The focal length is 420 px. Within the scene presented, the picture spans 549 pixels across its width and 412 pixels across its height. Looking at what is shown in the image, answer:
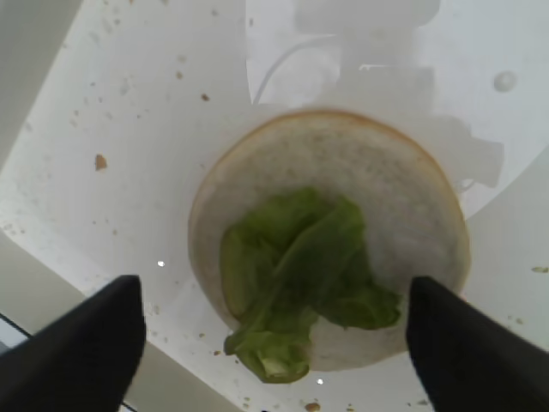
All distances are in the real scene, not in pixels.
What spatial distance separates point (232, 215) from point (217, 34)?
58 mm

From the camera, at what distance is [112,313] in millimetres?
99

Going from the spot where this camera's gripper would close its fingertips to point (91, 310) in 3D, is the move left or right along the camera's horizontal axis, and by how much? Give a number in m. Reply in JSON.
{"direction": "left", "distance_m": 0.042}

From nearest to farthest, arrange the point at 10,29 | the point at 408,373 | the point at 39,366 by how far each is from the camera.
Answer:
the point at 39,366 → the point at 10,29 → the point at 408,373

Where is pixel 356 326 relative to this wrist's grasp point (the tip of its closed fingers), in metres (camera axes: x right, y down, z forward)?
(0.026, 0.010, 0.016)

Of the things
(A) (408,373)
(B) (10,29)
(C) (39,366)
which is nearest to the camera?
(C) (39,366)

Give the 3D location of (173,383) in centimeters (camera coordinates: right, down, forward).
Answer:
(-4.6, 8.5, 18.9)

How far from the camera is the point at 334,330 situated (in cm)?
15.2

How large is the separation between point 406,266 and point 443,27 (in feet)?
0.24

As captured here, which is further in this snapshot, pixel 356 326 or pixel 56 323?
pixel 356 326

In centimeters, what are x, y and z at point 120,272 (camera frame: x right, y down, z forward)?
(-6.6, 3.4, 17.9)

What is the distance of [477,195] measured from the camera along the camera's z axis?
136 millimetres

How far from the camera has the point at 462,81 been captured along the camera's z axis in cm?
12.4

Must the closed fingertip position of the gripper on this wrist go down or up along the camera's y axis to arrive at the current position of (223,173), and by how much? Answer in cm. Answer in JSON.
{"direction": "up", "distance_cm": 3.9}

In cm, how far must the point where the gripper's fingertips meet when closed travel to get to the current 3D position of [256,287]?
1.7

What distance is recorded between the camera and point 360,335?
15.1 centimetres

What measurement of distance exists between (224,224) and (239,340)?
0.04 meters

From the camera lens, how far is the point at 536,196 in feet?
0.44

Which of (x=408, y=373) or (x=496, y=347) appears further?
(x=408, y=373)

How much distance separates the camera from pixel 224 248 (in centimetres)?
14.5

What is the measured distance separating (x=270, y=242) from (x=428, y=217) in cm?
4.9

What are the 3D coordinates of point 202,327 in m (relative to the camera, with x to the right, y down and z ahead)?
(-0.032, 0.058, 0.182)

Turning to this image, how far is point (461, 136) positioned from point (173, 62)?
0.10 m

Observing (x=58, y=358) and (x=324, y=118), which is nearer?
(x=58, y=358)

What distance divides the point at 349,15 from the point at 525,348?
9.6 cm

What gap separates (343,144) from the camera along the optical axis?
12.6 centimetres

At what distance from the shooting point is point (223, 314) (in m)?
0.16
